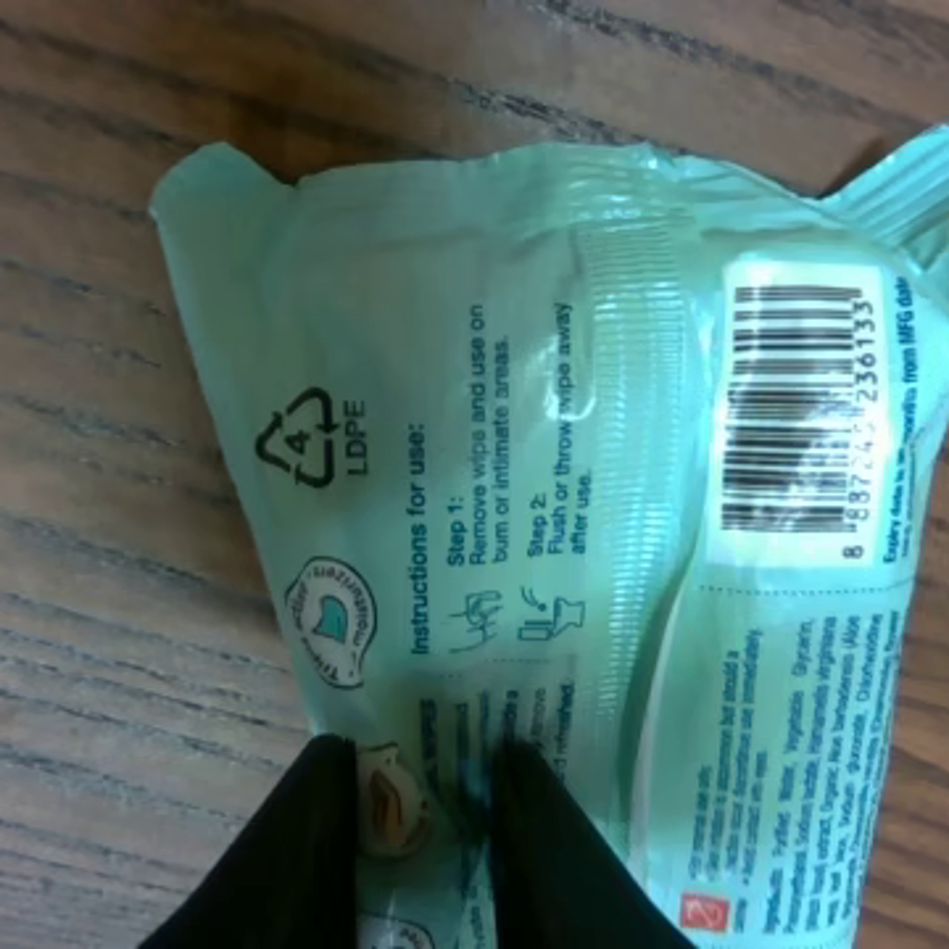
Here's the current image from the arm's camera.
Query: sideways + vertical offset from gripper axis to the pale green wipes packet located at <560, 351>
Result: 0.012 m right, 0.047 m up
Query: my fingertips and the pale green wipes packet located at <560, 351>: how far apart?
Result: 0.050 m
